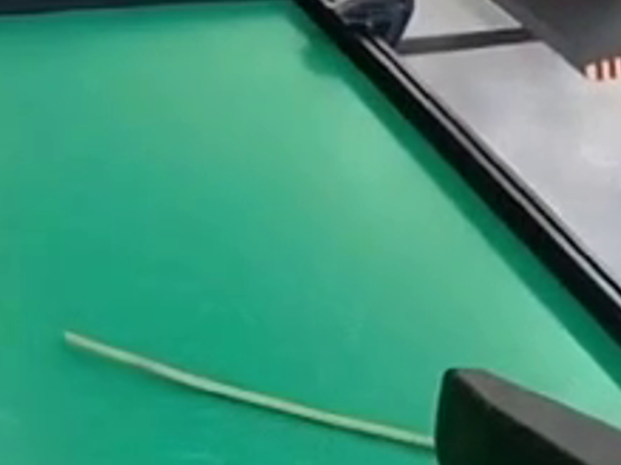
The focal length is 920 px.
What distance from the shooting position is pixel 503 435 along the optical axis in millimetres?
99

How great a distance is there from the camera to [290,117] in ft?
1.98

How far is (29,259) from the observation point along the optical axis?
43.3 centimetres

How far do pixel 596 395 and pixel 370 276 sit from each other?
130mm

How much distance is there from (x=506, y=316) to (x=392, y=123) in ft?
0.54

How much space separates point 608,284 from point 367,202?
14.4cm

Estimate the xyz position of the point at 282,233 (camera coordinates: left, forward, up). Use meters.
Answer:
(0.018, 0.517, -0.001)

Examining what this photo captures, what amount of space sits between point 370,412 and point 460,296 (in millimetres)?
113

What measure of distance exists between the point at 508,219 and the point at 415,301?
11.4 centimetres

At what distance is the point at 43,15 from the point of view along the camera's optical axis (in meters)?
0.59

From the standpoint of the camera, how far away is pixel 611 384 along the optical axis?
52.9cm

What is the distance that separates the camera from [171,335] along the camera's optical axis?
0.43 meters

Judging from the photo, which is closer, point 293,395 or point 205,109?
point 293,395

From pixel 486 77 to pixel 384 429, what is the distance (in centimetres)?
230.1

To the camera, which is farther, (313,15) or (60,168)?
(313,15)

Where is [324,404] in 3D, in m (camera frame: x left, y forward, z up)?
(-0.005, 0.440, -0.081)

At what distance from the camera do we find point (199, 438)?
398mm

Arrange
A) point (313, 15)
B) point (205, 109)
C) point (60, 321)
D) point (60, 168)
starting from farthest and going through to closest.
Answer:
point (313, 15), point (205, 109), point (60, 168), point (60, 321)

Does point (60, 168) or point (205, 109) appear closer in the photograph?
point (60, 168)

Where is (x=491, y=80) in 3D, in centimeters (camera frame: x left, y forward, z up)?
(-46.5, 264.5, 40.5)

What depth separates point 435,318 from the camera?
0.51 m

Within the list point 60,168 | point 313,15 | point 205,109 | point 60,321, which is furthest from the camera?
point 313,15

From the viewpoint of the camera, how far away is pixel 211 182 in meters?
0.53
